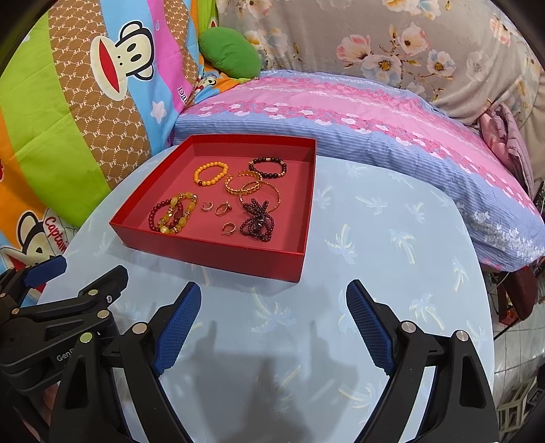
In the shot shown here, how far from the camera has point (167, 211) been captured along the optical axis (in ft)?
0.931

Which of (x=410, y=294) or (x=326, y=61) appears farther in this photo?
(x=326, y=61)

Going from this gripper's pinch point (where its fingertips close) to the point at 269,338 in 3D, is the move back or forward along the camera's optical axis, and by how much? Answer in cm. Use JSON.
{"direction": "forward", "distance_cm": 4.3}

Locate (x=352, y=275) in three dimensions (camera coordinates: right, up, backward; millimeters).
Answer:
(83, -50, -211)

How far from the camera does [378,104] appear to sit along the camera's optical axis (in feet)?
1.966

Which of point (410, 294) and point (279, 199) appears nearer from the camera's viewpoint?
point (410, 294)

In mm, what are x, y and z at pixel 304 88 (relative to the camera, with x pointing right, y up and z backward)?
(114, 522, -653)

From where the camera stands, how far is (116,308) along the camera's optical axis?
18.2 centimetres

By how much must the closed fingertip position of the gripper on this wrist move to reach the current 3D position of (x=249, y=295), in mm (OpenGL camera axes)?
(-24, -29, -70)

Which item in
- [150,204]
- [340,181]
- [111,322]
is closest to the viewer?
[111,322]

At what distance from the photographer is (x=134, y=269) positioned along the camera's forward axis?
0.218 meters

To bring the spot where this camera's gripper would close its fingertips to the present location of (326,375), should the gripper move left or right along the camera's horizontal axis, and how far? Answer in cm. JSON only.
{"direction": "right", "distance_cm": 4.4}

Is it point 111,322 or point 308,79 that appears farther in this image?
point 308,79

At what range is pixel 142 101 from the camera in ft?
1.117

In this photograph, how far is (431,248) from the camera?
227 mm

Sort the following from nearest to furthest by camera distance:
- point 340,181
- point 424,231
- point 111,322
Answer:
point 111,322 → point 424,231 → point 340,181

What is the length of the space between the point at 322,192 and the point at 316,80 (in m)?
0.778

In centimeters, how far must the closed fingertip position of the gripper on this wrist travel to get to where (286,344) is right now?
7.7

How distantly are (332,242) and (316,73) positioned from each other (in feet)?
3.441

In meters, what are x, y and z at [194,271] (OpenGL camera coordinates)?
(-0.087, -0.047, -0.219)

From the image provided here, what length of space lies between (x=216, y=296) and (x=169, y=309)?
0.119 metres

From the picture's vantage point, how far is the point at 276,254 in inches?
6.92

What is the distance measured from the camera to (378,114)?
1.654 feet

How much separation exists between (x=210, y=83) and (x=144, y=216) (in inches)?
23.74

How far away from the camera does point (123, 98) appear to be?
0.296 m

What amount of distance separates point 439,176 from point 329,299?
14.85 inches

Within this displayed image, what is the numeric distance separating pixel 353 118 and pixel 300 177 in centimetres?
27.7
